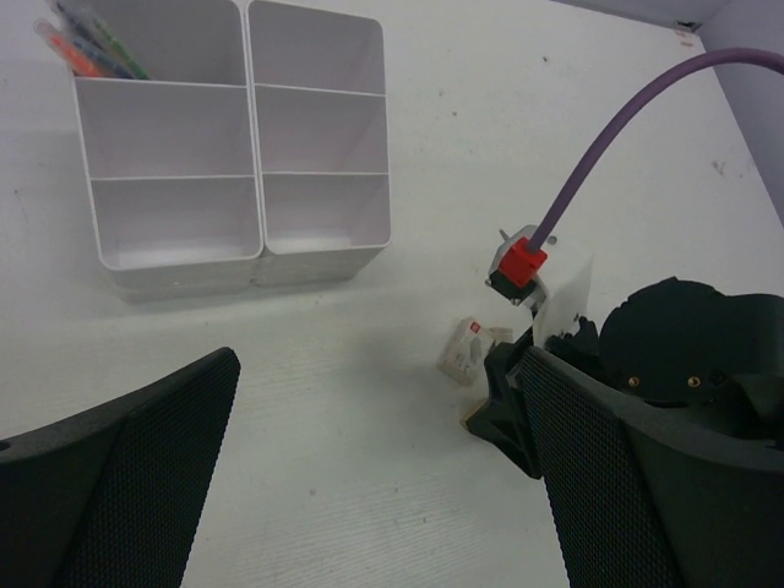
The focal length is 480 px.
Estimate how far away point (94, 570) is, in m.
0.078
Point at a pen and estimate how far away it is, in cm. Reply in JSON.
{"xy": [80, 64], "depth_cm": 25.5}
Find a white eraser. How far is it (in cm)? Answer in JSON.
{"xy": [472, 342], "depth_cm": 41.9}
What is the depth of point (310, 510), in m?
0.341
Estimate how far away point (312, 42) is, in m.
0.331
